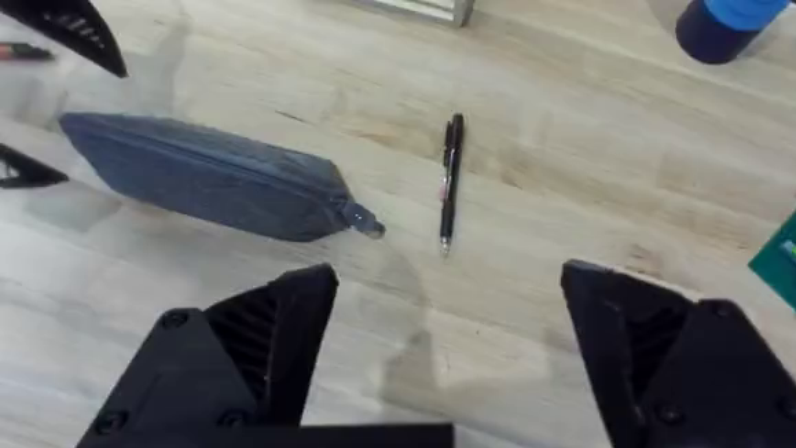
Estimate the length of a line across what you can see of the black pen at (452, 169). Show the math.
True size ≈ 13.9 cm
Edges: (447, 255), (456, 115)
Size in the image = √((456 − 447)² + (255 − 115)²) = 140 px
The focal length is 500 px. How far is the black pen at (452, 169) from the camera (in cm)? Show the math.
Distance from the camera = focal length × true size / size in the image = 500 × 13.9 / 140 = 49.6 cm
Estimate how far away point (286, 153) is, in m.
0.42
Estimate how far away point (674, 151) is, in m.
0.51
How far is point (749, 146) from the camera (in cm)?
51.2
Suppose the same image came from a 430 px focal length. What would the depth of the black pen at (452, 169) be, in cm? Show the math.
Distance from the camera = focal length × true size / size in the image = 430 × 13.9 / 140 = 42.7 cm
